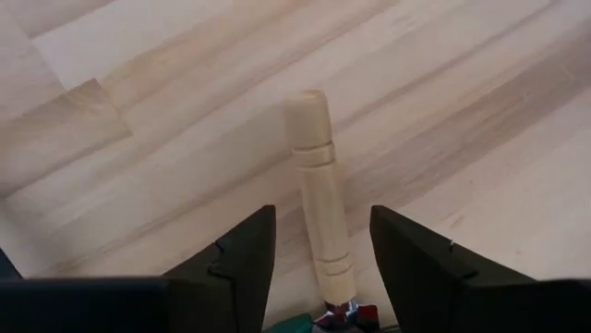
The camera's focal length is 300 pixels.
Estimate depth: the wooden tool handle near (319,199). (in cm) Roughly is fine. 12 cm
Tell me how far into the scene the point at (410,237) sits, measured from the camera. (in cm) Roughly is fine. 8 cm
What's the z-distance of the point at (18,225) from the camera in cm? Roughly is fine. 12 cm
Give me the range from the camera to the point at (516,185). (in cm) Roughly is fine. 16 cm
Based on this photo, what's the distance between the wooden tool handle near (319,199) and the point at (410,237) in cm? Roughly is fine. 5 cm
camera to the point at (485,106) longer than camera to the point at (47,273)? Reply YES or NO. YES
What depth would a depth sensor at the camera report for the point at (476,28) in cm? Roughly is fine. 15 cm
